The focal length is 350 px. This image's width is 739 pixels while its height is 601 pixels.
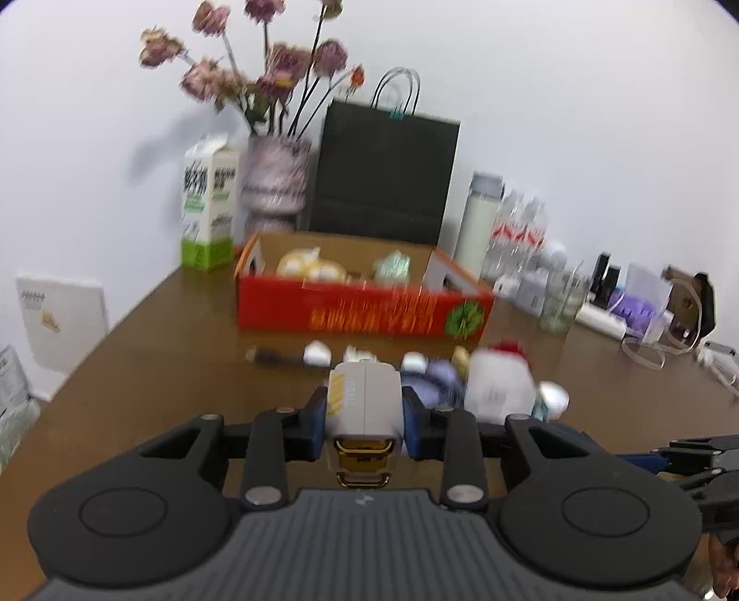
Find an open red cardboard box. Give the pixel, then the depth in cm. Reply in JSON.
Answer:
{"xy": [360, 310], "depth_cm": 40.8}

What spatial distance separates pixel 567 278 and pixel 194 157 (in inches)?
26.29

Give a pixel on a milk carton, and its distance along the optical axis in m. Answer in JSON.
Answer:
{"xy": [208, 208], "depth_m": 0.507}

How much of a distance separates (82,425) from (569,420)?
1.581 feet

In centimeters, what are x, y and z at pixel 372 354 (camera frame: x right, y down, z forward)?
(0.8, 5.2, 39.5)

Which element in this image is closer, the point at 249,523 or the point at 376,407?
the point at 249,523

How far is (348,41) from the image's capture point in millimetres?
575

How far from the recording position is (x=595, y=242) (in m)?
0.825

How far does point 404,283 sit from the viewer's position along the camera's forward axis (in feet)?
1.859

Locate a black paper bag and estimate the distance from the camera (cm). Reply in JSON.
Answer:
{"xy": [386, 171], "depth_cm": 61.4}

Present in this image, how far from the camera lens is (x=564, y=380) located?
40.5cm

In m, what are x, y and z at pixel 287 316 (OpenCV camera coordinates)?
(-0.091, 0.008, 0.393)

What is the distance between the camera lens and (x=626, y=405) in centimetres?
36.1

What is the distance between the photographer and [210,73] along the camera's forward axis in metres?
0.404

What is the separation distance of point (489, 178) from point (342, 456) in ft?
2.014

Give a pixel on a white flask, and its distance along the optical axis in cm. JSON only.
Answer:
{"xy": [478, 222], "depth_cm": 62.9}

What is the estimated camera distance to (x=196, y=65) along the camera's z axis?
0.392m

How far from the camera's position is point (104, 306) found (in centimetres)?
77.0

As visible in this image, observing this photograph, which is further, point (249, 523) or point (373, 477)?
point (373, 477)

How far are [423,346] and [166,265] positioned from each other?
0.668 metres

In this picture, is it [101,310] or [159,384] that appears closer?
[159,384]
